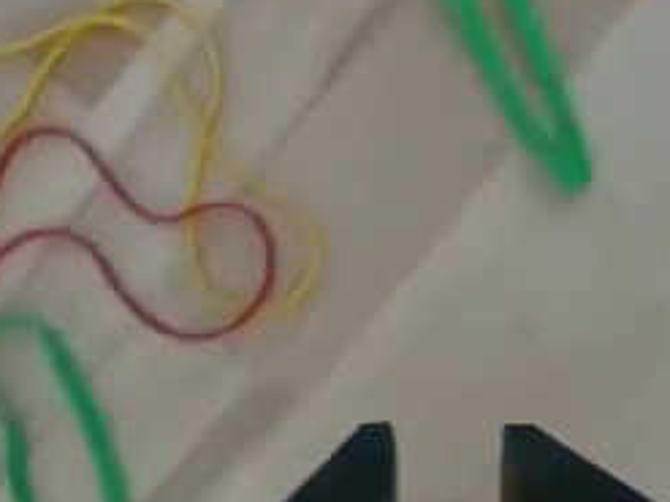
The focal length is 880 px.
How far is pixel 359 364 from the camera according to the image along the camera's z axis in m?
0.222

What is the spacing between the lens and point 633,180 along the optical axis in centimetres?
22.0

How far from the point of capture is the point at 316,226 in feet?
0.745

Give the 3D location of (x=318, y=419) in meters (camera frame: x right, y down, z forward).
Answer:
(-0.004, 0.043, 0.222)

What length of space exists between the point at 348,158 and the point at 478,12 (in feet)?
0.162

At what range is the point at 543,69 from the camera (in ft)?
0.733

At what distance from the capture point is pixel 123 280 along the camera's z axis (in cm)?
23.1

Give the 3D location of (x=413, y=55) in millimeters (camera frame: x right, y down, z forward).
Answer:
(20, -50, 229)

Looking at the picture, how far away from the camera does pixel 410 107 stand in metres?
0.228

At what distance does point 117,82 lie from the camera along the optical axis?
23.7cm

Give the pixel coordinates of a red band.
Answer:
(50, 229)

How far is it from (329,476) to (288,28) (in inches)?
6.58

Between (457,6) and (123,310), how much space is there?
0.116 metres

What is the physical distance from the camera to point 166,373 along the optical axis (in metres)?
0.227
